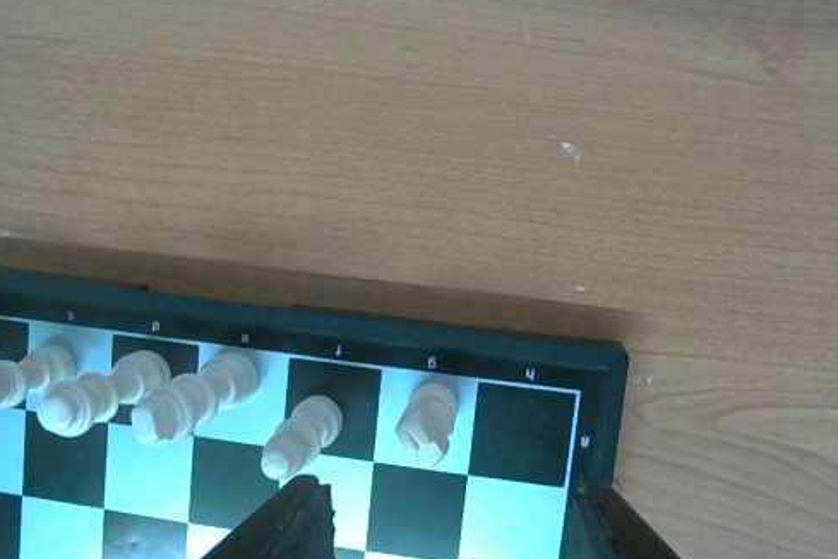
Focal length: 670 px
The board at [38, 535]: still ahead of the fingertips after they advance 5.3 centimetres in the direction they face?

Yes.

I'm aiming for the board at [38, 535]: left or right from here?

Left.

